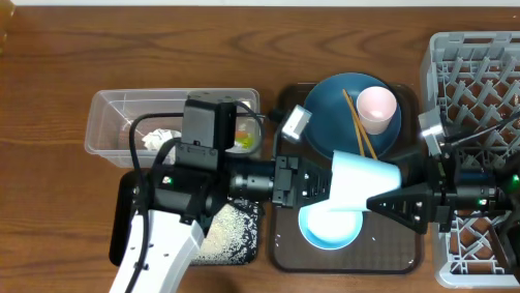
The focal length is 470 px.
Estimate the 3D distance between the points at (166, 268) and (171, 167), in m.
0.118
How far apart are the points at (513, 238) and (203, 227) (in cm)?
35.5
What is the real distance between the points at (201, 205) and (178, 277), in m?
0.077
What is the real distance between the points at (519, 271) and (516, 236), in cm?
4.6
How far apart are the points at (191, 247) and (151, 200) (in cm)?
6.4
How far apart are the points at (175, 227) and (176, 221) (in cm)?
0.7
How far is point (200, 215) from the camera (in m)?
0.494
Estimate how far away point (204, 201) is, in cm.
49.9
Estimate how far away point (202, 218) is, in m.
0.502
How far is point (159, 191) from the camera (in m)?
0.494
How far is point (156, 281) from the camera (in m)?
0.446
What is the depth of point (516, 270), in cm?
57.3
